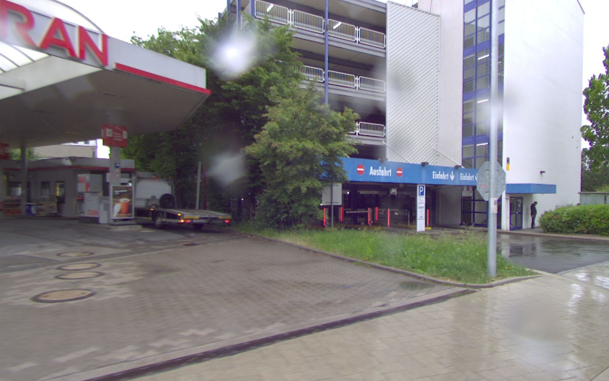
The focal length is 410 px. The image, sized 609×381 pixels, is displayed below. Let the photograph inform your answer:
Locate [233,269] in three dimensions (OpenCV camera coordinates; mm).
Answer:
(-1402, 1516, 8258)

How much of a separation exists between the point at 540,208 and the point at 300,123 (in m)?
20.7

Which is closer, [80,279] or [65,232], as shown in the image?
[80,279]

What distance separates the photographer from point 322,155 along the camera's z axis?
44.1 feet

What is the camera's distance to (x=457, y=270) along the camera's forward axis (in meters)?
7.71

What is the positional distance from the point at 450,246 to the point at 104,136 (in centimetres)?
1366

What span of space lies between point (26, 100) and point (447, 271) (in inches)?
619

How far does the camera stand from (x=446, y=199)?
1188 inches

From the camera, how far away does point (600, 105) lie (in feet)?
87.0

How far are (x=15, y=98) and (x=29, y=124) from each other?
6.09 m

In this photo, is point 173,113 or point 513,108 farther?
point 513,108

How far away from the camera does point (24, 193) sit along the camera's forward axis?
2988 centimetres

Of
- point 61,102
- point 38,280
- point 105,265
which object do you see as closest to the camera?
point 38,280

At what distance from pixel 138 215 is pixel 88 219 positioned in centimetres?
209

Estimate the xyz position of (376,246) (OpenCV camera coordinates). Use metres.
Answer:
(1.77, 1.32, 9.93)

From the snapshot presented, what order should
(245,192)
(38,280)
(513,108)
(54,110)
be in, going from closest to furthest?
(38,280) < (54,110) < (245,192) < (513,108)

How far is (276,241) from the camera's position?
42.5 ft

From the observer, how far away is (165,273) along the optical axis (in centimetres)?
778

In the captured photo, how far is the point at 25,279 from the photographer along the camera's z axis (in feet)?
23.3

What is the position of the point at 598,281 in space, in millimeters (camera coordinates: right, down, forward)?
(5874, 1743, 7873)

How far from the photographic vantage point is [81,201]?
58.0 ft

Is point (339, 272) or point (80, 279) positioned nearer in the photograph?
point (80, 279)

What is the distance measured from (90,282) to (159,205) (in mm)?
12839
